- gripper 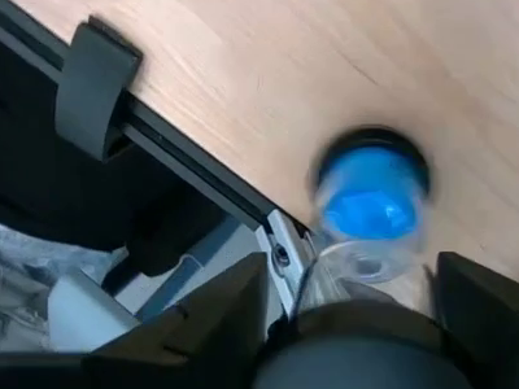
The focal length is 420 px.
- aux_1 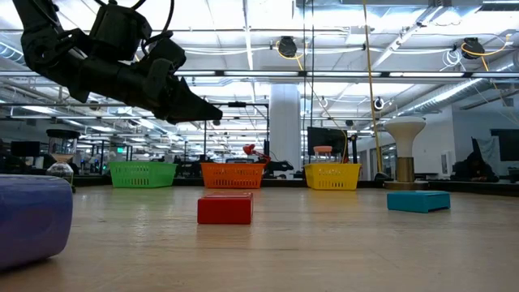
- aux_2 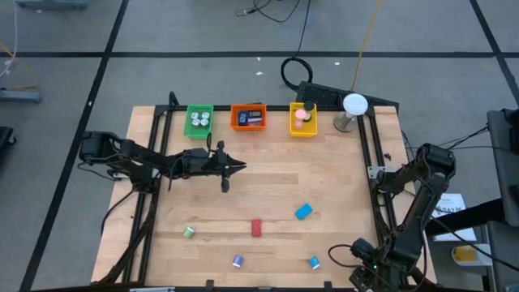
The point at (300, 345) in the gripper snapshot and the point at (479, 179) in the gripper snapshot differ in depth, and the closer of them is the point at (300, 345) in the gripper snapshot.
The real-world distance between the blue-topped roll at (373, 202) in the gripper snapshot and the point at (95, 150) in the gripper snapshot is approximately 13.5 centimetres.
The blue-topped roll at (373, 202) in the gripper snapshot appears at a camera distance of 13.4 centimetres.
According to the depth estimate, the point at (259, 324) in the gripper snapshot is 9.4 centimetres from the camera.
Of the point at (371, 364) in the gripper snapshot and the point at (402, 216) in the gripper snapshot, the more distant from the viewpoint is the point at (402, 216) in the gripper snapshot.
